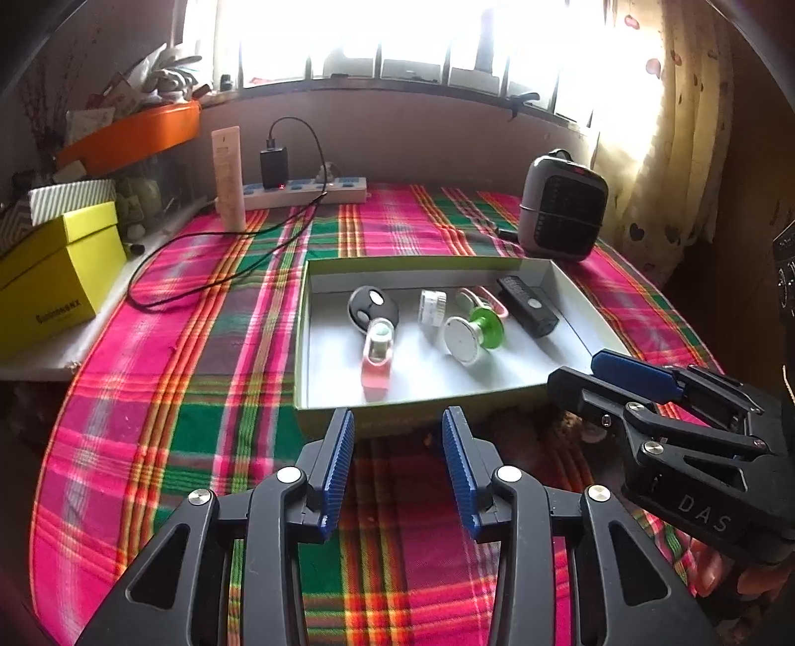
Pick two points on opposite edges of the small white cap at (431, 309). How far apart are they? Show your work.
Real size ≈ 2.8 cm
Opposite edges: (430, 327), (434, 290)
Size in pixels = sqrt((434 - 430)^2 + (327 - 290)^2) = 37 px
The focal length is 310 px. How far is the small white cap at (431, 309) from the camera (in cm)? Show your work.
Distance from the camera = focal length * real size / size in pixels = 310 * 2.8 / 37 = 23.5 cm
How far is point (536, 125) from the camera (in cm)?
52.9
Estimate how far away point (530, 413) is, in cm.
17.8
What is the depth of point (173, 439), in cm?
15.2
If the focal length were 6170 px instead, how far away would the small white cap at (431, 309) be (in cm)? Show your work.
Distance from the camera = focal length * real size / size in pixels = 6170 * 2.8 / 37 = 466.9 cm
